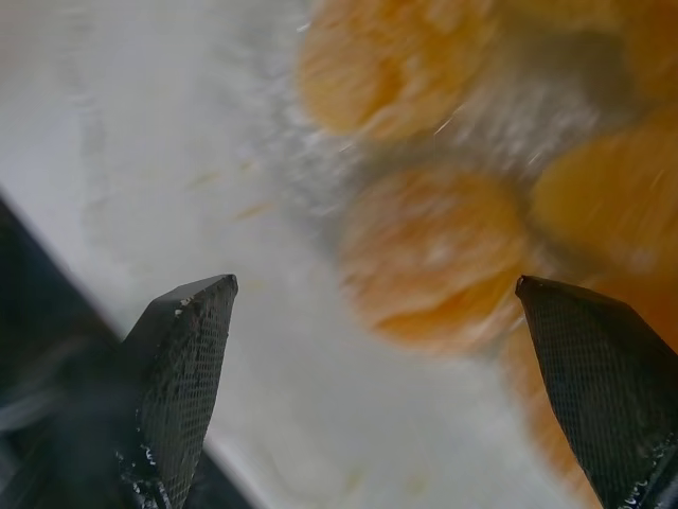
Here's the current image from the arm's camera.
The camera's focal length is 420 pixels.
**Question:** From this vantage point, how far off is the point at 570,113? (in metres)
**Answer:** 0.113 m.

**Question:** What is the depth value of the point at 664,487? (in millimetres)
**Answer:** 57 mm.

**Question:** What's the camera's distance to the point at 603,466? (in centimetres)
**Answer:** 6.9 cm.

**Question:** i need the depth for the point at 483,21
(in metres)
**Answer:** 0.116 m.

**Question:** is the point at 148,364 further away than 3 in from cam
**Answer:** No.

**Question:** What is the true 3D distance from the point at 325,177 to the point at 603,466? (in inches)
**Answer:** 4.6 in.

